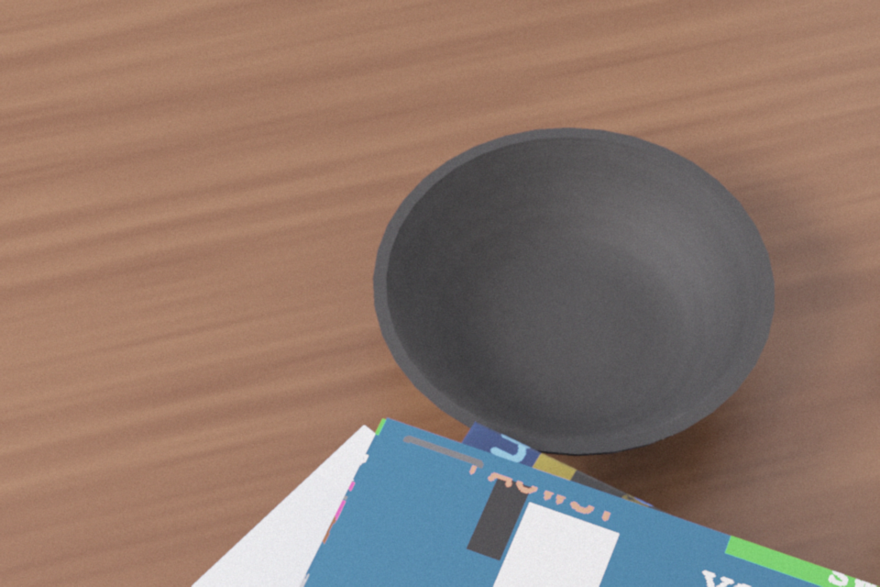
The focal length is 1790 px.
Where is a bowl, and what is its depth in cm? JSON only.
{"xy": [574, 290], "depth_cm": 42.6}
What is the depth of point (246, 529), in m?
0.395
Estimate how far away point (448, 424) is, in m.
0.409
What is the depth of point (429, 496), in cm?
33.1
